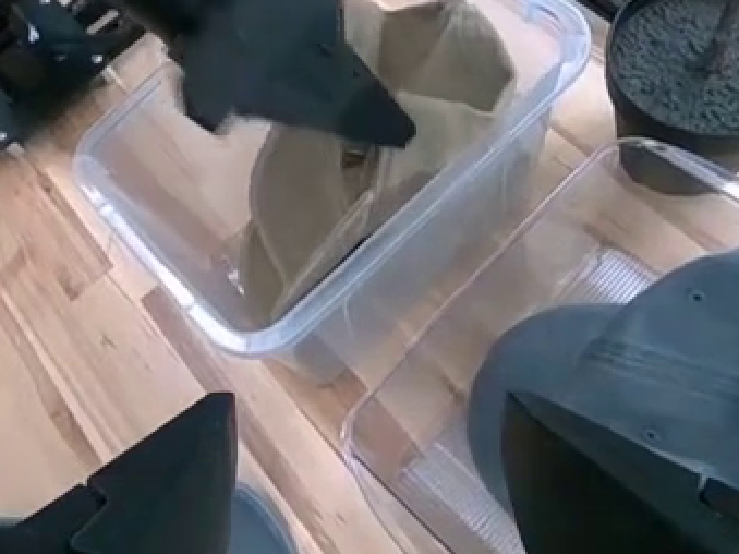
Query: How far should the end effector advance along its axis to be level with the tan hat at pixel (367, 184)?
Result: 27.0 cm.
Query: Is the gap between the fingertips and the grey hat at pixel (709, 369) smaller than 30 cm?
Result: Yes.
